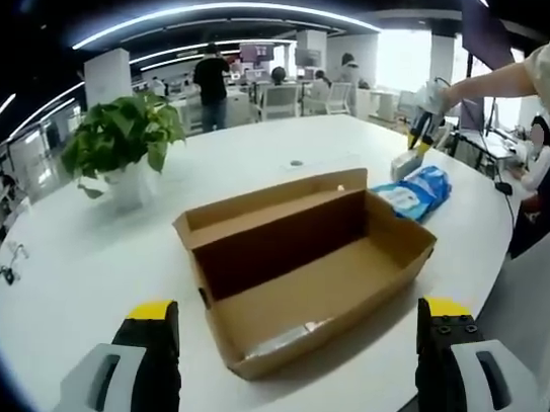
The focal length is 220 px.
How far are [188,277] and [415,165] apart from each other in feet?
1.905

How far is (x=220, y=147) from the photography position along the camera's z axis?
80.7 centimetres

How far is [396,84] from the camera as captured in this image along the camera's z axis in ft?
13.329

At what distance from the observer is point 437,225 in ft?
1.210

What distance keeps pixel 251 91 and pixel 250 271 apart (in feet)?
11.305

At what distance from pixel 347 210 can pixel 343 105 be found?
10.742 ft

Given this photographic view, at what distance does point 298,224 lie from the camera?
0.304 metres

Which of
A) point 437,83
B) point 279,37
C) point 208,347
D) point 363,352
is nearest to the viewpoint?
point 363,352

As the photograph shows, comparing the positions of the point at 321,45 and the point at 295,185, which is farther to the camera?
the point at 321,45

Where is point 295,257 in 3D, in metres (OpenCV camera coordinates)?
(0.031, 0.081, 0.329)

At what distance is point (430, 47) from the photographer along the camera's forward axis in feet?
9.247

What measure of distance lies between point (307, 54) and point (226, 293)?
3984 mm

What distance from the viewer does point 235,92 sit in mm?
2962

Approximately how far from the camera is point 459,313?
0.065 meters

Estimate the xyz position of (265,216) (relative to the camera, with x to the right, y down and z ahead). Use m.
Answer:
(-0.018, 0.019, 0.410)

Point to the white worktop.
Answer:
(68, 260)

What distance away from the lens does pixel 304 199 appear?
1.504ft

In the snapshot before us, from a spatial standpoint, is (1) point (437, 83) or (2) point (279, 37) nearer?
(1) point (437, 83)
